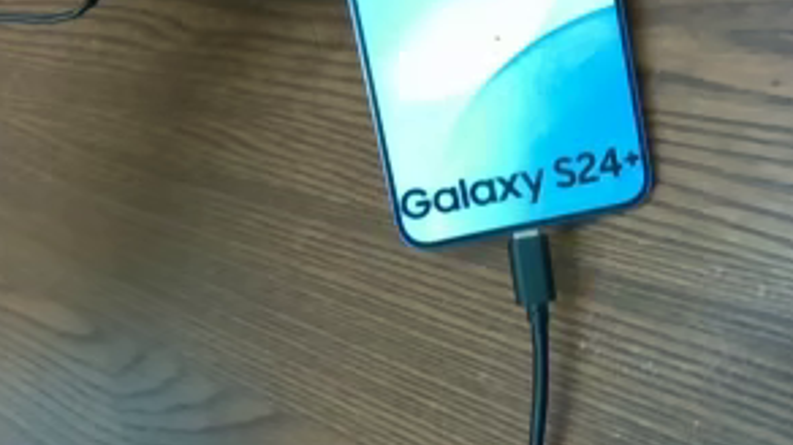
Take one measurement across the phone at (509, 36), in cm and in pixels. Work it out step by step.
Physical size ≈ 7.9 cm
Opposite edges: (365, 62), (622, 16)
Size in the image = √((622 − 365)² + (62 − 16)²) = 261 px
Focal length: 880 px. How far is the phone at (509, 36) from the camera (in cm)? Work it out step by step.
Distance from the camera = focal length × physical size / size in the image = 880 × 7.9 / 261 = 26.6 cm
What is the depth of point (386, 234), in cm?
32.7
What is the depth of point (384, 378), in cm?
33.3
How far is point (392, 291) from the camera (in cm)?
32.7
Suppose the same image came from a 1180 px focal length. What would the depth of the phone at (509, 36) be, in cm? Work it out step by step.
Distance from the camera = focal length × physical size / size in the image = 1180 × 7.9 / 261 = 35.7 cm
